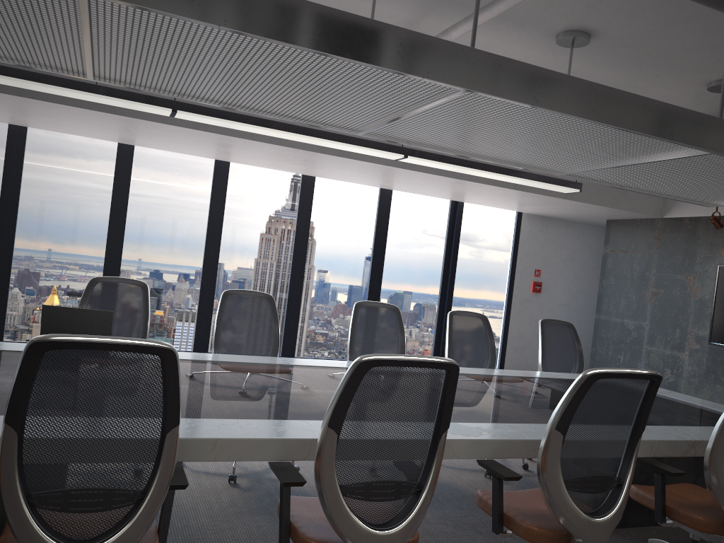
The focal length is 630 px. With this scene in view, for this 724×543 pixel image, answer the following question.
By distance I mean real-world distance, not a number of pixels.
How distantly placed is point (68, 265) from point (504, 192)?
5253 millimetres

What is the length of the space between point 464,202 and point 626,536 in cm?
604

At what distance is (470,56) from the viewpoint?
286 cm

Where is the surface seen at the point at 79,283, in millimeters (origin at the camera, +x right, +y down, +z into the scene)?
(-3333, 146, 7400)

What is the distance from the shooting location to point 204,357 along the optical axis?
3.96 meters

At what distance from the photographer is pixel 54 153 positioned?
7.22 meters

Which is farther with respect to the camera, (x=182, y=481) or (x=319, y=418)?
(x=319, y=418)

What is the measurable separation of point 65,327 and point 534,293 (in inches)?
302

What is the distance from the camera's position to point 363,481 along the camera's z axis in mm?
2219

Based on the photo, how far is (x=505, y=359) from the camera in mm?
9634

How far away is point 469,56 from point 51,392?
219 cm

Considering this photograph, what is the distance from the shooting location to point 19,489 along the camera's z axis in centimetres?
174

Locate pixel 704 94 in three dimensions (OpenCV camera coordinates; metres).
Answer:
(3.10, -1.60, 5.68)

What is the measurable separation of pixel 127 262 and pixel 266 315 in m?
3.70

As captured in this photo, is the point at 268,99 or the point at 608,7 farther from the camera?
the point at 608,7

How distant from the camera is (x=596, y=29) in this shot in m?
4.56

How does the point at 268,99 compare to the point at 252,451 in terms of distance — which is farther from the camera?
the point at 268,99

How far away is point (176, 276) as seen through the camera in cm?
781

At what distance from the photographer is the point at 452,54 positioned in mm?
2828

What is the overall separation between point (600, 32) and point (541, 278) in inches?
221

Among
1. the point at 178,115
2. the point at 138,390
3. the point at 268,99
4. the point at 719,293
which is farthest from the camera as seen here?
the point at 719,293

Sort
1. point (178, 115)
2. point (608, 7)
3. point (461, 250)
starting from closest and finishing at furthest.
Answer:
point (608, 7) < point (178, 115) < point (461, 250)

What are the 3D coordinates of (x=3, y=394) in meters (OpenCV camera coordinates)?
(-1.45, 0.50, 2.54)
